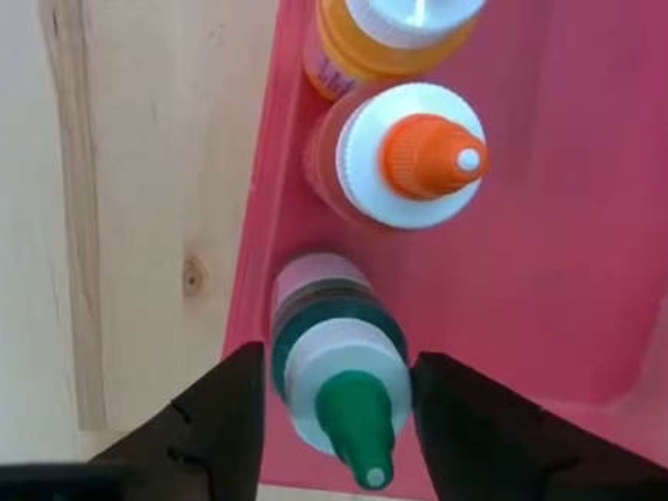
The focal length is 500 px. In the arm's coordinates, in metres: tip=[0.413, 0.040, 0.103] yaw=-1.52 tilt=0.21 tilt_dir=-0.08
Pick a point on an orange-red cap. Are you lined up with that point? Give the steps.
Orange-red cap: pixel (434, 155)
Going straight down, the gripper lands at: (345, 366)
Gap right in the picture ~ 0.010 m
Gap up in the picture ~ 0.043 m
Picture right, in the arm's axes = (cos(yaw), sin(yaw)) = (cos(-1.52), sin(-1.52)) = (0.051, -0.999)
Picture up, in the arm's axes = (-sin(yaw), cos(yaw)) = (0.999, 0.051)
Move = gap right * picture right + gap up * picture up = 0.010 * (0.051, -0.999) + 0.043 * (0.999, 0.051) = (0.043, -0.008) m
Goal = tip + move = (0.413, 0.040) + (0.043, -0.008) = (0.456, 0.032) m
Length of the move = sqrt(0.043**2 + (-0.008)**2) = 0.044 m
Lined up (within 0.02 m)? 0.044 >= 0.02, so no
